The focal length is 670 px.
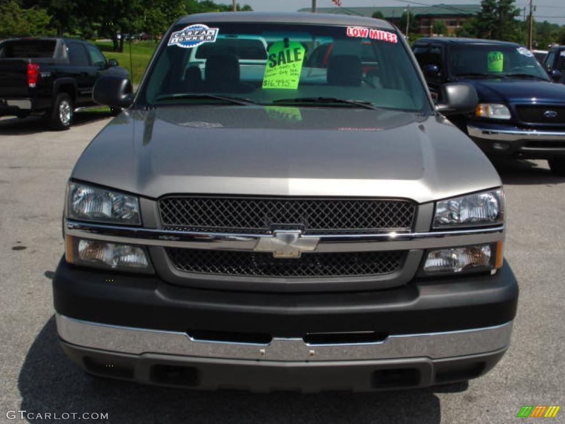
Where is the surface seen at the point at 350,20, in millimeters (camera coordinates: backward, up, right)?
(-4408, 1259, 447)

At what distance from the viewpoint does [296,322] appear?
8.22 feet

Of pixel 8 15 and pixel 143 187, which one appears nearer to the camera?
pixel 143 187

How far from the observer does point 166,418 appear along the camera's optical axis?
307cm

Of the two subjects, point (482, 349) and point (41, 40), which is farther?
point (41, 40)

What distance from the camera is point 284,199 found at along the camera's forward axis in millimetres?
2561

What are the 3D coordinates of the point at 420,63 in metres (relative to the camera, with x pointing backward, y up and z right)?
(-11.40, 2.52, 2.34)

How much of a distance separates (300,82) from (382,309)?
1803 millimetres

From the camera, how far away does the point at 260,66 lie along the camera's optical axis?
403 centimetres

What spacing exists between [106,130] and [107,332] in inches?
43.8

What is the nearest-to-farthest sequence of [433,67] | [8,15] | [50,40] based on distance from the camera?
[433,67] → [50,40] → [8,15]

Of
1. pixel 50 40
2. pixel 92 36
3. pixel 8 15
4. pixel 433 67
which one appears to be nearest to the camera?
pixel 433 67

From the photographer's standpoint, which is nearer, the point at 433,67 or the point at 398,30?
the point at 398,30

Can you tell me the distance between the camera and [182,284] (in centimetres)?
261

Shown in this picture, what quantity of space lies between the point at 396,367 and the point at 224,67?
86.0 inches

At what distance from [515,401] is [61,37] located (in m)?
13.6

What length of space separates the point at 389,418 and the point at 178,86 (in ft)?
7.16

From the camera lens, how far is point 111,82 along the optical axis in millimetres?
4165

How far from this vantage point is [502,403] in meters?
3.25

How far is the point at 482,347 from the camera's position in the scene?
105 inches

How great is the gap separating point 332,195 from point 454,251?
1.86 ft

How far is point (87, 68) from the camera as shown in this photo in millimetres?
14542

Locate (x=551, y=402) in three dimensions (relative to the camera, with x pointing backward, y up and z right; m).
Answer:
(-3.28, -0.93, 1.32)
